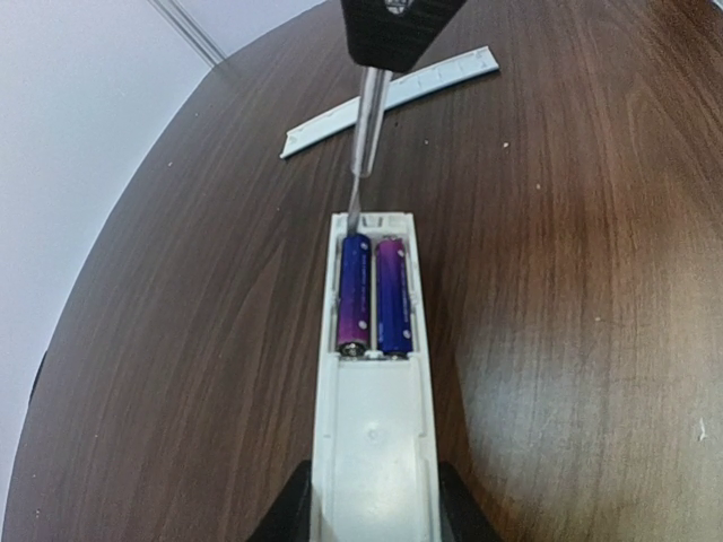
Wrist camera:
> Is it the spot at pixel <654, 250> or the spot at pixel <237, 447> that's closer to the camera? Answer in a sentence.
Comparing the spot at pixel <654, 250> and the spot at pixel <237, 447>, the smaller distance from the camera belongs to the spot at pixel <654, 250>.
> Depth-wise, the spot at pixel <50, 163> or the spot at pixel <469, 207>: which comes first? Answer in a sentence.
Of the spot at pixel <50, 163> and the spot at pixel <469, 207>, the lower depth value goes to the spot at pixel <469, 207>.
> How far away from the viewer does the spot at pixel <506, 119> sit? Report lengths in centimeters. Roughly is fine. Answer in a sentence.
The z-distance from the camera to the spot at pixel <506, 119> is 16 cm.
